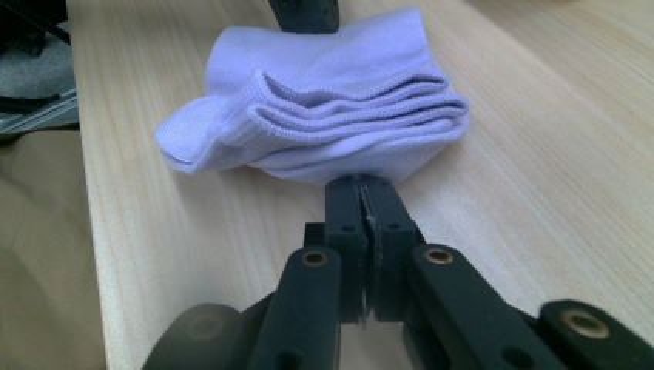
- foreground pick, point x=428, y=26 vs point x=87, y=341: point x=428, y=26
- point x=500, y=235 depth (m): 0.11
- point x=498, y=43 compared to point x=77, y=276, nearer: point x=498, y=43
